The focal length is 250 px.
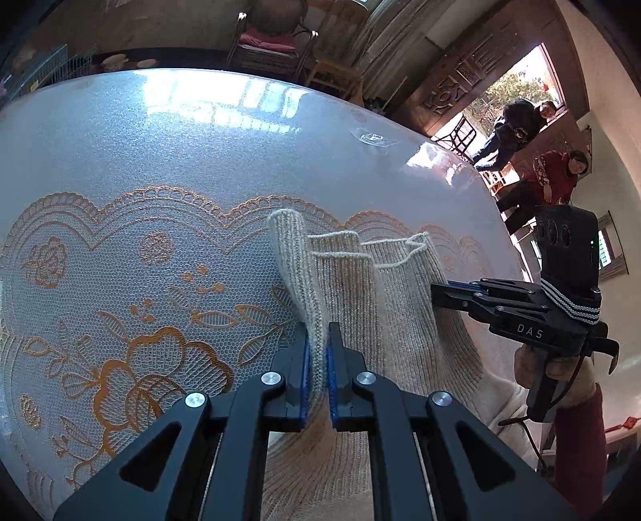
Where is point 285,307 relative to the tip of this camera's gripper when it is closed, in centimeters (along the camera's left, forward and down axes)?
(1.7, 0.6, -1.3)

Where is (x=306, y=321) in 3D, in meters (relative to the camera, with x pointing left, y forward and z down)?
(0.004, 0.116, 0.025)

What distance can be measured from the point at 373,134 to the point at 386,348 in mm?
238

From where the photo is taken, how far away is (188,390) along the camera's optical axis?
0.097 meters

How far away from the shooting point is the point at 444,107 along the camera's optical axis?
1769 mm

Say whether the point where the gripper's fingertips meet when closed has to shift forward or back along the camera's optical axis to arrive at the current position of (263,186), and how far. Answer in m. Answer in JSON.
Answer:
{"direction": "forward", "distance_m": 0.029}

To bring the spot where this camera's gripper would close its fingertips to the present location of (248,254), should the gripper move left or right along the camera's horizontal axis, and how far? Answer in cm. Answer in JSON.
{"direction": "left", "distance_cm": 3.8}

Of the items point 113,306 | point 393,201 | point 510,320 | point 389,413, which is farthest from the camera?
point 393,201

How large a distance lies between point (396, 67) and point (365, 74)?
0.285 meters

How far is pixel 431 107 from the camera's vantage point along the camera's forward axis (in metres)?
1.768

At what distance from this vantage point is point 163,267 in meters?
0.112

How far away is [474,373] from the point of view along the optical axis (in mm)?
167

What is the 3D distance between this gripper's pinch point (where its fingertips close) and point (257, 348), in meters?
0.032

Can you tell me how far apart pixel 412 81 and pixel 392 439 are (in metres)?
2.408

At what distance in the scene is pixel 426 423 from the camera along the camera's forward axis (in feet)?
0.192

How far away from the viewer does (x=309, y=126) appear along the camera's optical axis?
0.207m

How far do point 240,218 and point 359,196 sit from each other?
106mm

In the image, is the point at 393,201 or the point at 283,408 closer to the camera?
the point at 283,408

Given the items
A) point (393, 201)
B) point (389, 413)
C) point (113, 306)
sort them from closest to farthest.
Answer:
1. point (389, 413)
2. point (113, 306)
3. point (393, 201)

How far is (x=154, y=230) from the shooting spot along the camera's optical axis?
0.378ft

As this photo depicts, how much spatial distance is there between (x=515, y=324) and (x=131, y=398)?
0.223 m

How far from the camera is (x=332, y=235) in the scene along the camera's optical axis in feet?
0.483

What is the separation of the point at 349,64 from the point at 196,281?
6.949ft

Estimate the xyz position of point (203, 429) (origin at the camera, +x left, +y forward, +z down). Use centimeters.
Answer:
(3.2, 5.4, 4.6)

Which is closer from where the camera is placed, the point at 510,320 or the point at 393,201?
the point at 510,320

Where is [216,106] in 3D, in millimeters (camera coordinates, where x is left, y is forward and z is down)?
(87, 167, -142)

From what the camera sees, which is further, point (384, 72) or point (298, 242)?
point (384, 72)
